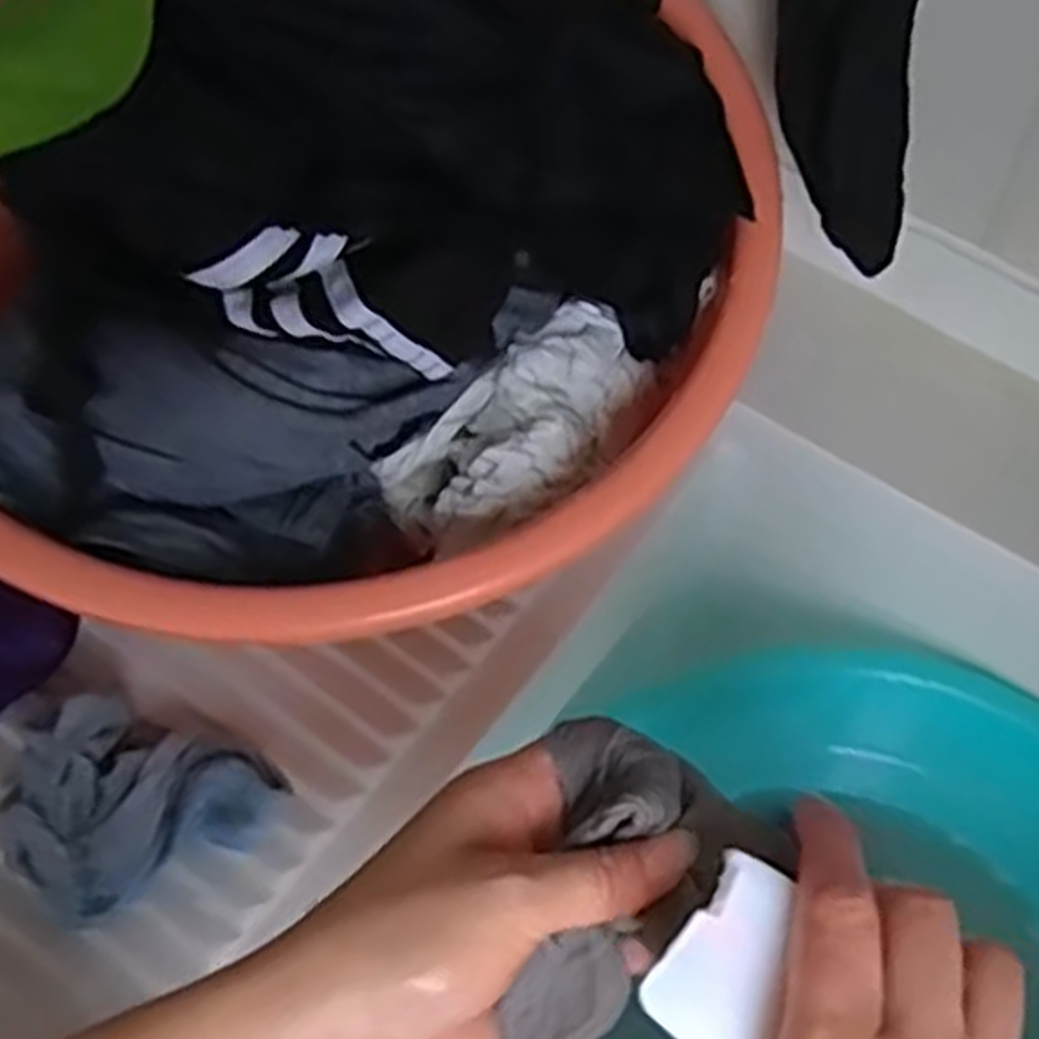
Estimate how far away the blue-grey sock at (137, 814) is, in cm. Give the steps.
Edge pixels: (0, 799), (288, 797)
Real span: about 10.8 cm
Span in the image = sqrt((288 - 0)^2 + (799 - 797)^2) = 288 px
Focal length: about 1210 px
Depth = focal length * real span / span in the image = 1210 * 10.8 / 288 = 45.4 cm
